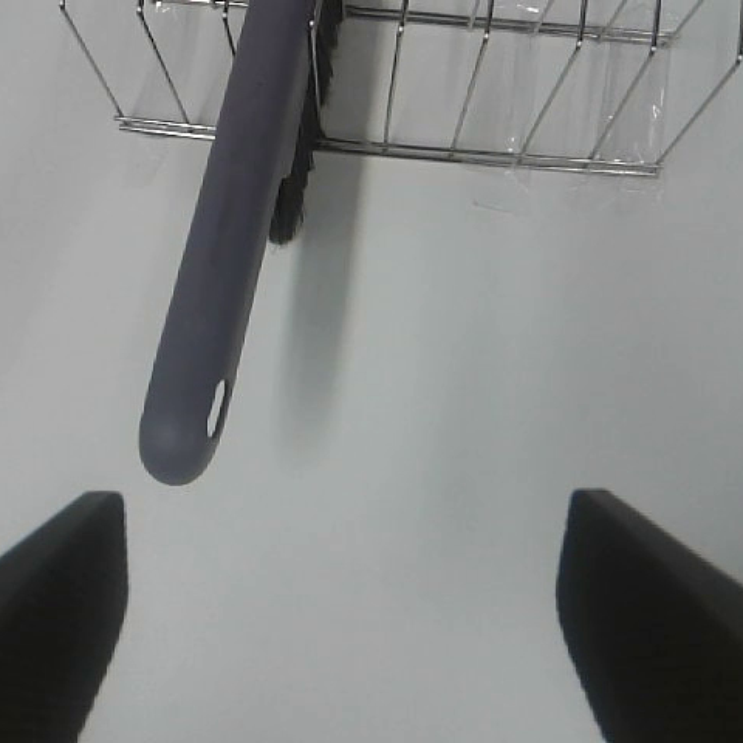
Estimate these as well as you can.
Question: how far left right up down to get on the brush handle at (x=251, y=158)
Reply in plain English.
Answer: The offset is 3.1 cm to the left and 3.2 cm up.

